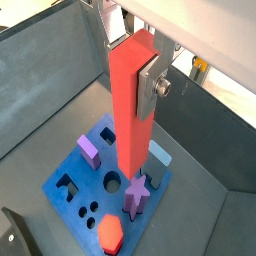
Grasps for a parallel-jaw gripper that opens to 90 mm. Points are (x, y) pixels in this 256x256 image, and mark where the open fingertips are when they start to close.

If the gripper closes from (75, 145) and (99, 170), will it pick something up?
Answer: Yes

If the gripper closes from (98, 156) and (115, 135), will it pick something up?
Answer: No

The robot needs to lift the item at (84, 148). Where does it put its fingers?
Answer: [[79, 165], [98, 143]]

